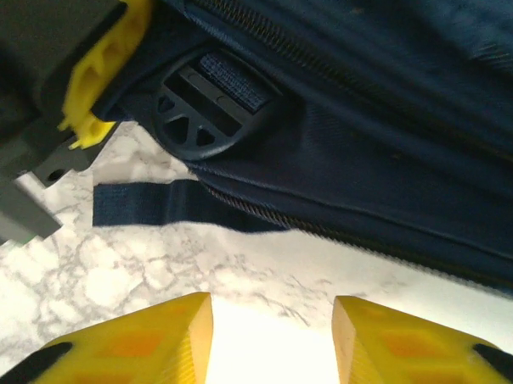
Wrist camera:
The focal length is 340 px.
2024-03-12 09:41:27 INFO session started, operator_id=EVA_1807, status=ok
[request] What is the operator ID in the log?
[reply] EVA_1807
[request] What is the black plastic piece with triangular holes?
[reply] It is a strap buckle.
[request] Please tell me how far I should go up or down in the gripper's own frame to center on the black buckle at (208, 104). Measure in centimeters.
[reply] Estimate: 5.2 cm up.
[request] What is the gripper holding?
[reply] Nothing, its fingers are open.
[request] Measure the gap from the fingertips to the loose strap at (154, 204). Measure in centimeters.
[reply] 11.3 cm, roughly.
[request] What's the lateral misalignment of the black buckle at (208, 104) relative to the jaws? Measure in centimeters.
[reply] Approximately 1.9 cm to the left.
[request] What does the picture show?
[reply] A dark blue fabric bag with zips and straps lies on a pale marbled surface, with yellow gripper fingers at the bottom edge and a grey and yellow device at the top left.
